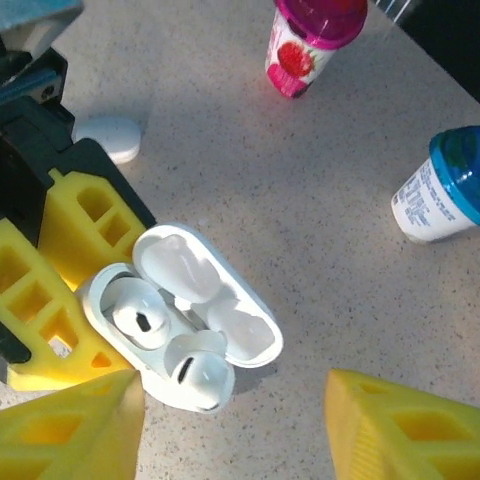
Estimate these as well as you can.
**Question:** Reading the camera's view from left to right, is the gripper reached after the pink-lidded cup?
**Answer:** No

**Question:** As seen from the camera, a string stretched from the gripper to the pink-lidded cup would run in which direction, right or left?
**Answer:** Right

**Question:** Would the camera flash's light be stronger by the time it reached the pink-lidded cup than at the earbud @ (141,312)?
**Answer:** No

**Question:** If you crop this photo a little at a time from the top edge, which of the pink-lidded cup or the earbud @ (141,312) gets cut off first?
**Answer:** The pink-lidded cup

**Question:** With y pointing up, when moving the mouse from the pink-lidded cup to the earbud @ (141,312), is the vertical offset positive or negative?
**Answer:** Negative

